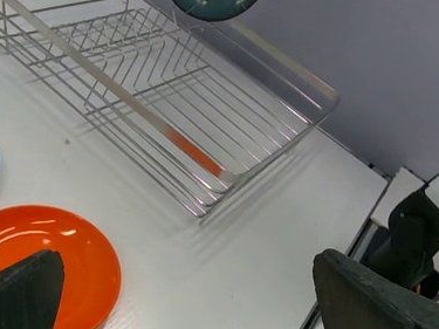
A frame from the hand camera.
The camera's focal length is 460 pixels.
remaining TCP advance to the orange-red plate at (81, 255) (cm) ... 16.6
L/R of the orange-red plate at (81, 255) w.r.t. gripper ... left
